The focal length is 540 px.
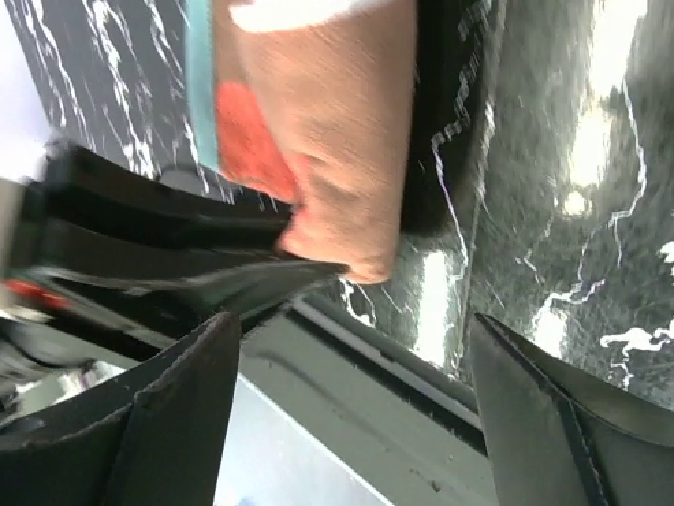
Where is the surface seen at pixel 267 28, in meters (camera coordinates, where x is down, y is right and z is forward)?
(-0.073, -0.023, 0.175)

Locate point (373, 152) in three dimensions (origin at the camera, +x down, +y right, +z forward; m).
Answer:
(-0.038, 0.014, 0.200)

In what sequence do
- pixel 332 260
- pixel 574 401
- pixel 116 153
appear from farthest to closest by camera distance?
pixel 116 153, pixel 332 260, pixel 574 401

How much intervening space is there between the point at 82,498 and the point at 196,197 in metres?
0.186

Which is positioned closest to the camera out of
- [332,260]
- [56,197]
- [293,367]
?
[56,197]

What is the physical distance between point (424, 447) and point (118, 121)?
376 millimetres

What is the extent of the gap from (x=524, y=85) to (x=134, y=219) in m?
0.162

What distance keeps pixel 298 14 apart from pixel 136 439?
13.8 centimetres

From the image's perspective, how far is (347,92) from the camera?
183 millimetres

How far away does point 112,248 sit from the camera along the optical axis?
206 millimetres

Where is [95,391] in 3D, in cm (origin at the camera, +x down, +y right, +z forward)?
(2.3, -4.1, 9.2)

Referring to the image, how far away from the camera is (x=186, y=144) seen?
1.325 ft

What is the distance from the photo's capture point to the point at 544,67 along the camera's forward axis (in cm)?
18.0

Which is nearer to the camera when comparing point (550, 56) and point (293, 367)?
point (550, 56)

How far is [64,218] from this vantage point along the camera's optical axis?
21.5 cm

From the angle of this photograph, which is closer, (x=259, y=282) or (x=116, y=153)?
(x=259, y=282)

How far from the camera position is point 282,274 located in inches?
9.35

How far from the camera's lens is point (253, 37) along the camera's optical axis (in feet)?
0.593

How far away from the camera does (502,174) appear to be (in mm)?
211

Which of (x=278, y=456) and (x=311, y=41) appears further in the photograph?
(x=278, y=456)

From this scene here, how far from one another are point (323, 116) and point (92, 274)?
0.328 feet

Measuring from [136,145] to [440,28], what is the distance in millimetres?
350

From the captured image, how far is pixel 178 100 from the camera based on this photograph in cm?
38.3
